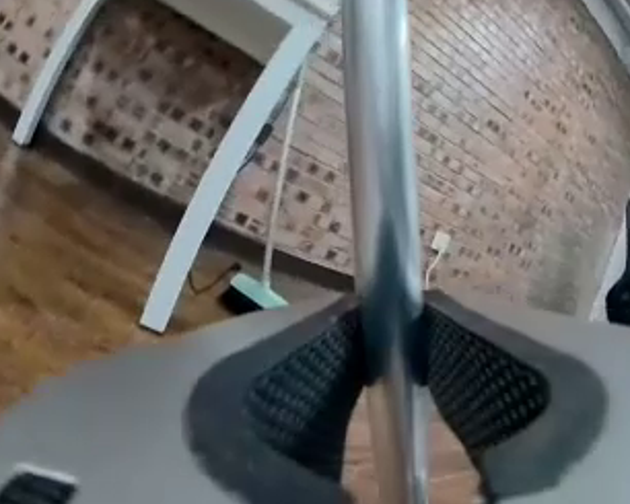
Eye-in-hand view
Input: The surface at (334, 97) and the surface at (153, 272): which one is nearer to the camera?
Output: the surface at (153, 272)
Input: what is distance of the surface at (130, 118) to the camera
I need it in cm.
Output: 95.1 cm
Input: How far is the surface at (206, 124) from me, looking through this camera in cm?
Output: 101.6 cm
Input: So how far is the surface at (159, 192) from the surface at (569, 284) in cm?
Output: 255.0 cm
Input: The surface at (569, 284) further away than the surface at (159, 192)?
Output: yes
